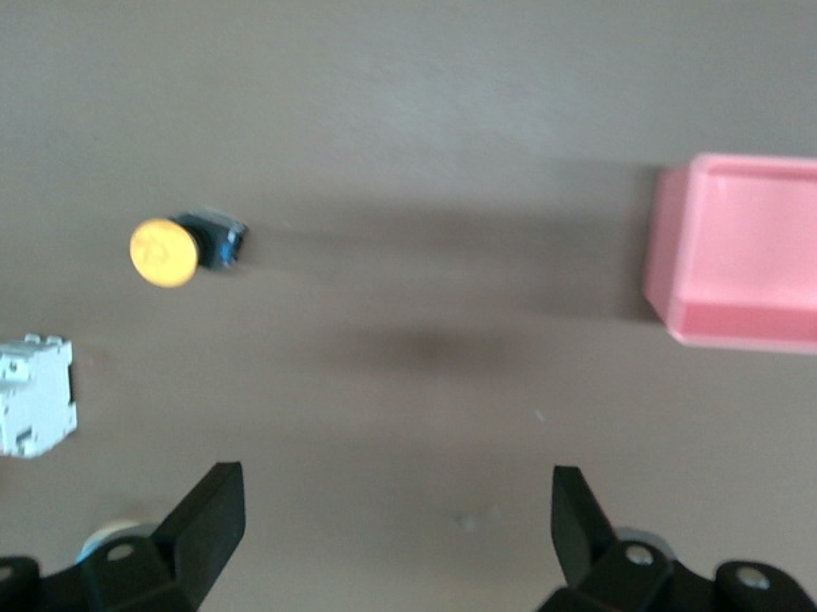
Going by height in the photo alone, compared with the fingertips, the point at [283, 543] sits lower.
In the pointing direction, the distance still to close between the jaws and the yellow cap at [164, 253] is 15 cm.
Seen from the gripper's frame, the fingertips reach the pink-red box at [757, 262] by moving 24 cm right, 5 cm up and 21 cm forward.
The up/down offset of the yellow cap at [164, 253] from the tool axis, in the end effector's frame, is 6 cm up.
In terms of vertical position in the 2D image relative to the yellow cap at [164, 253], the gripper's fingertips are further down.
